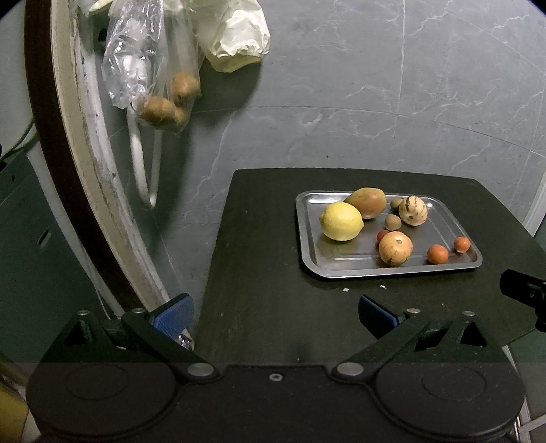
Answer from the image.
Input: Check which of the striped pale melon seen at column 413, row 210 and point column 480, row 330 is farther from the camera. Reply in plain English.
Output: the striped pale melon seen at column 413, row 210
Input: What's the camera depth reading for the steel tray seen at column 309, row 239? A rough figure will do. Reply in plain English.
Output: Roughly 373 millimetres from the viewpoint.
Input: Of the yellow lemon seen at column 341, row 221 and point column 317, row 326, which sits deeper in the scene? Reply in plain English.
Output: The yellow lemon seen at column 341, row 221 is further away.
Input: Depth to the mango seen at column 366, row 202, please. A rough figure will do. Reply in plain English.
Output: It's about 391 millimetres away.
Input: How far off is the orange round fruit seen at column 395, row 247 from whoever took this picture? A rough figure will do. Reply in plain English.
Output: About 313 millimetres.
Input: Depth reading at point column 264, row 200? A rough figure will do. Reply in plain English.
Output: 460 millimetres or so.
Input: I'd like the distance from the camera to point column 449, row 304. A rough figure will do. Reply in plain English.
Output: Roughly 276 millimetres.
